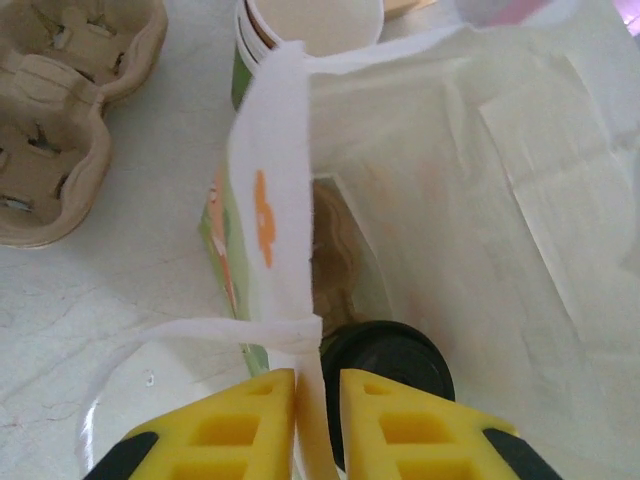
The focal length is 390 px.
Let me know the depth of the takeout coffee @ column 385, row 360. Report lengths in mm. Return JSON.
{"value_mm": 219}
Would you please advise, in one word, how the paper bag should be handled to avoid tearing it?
Gently
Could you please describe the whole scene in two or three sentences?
A white paper bag with green and orange printing stands open on a pale surface, with a round black lid and a brown moulded piece visible inside. A brown pulp cup carrier lies to the left, some nested paper cups are at the top, and a clear round plastic item is at the lower left. Two yellow gripper jaws reach in from the bottom edge.
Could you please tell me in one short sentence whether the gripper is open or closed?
The gripper is nearly closed, with only a narrow gap between its jaws.
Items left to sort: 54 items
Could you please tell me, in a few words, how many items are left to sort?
54 items are left
